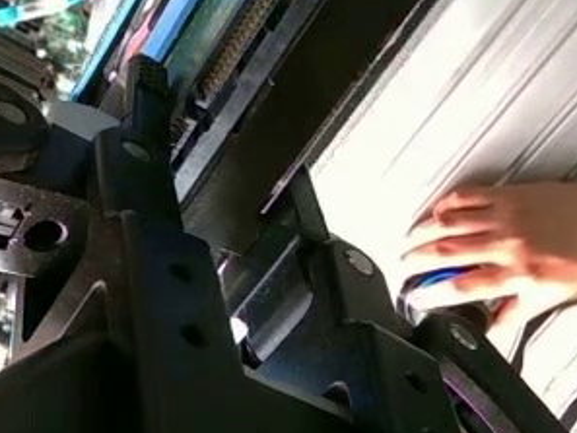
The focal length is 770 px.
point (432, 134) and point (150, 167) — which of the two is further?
point (432, 134)

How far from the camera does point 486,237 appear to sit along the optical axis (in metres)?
0.530

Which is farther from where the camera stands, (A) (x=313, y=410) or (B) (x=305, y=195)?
(B) (x=305, y=195)

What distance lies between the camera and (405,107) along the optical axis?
1.699ft

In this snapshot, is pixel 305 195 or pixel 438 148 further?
pixel 438 148

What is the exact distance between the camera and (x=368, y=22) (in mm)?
137

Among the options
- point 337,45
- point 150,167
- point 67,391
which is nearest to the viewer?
point 67,391

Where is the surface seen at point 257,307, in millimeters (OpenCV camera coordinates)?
(-6, 16, 138)

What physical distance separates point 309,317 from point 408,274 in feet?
1.458

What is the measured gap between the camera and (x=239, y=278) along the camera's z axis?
14.4cm

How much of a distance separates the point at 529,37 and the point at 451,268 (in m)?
0.158

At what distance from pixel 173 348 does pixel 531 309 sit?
50.0 cm

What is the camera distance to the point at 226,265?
148mm

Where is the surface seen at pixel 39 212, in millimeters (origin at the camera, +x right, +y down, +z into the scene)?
(-37, -1, 110)

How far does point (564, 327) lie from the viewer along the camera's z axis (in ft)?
2.090

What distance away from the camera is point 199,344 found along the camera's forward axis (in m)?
0.084

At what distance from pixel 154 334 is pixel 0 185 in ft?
0.126

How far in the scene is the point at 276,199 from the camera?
14.7 cm

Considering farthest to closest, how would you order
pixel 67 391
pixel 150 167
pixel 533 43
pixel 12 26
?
pixel 533 43 > pixel 12 26 > pixel 150 167 > pixel 67 391

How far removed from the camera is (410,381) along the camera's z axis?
0.101 meters

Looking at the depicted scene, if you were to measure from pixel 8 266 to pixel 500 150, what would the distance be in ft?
1.555

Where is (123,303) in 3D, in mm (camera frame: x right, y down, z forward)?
(-18, 10, 85)
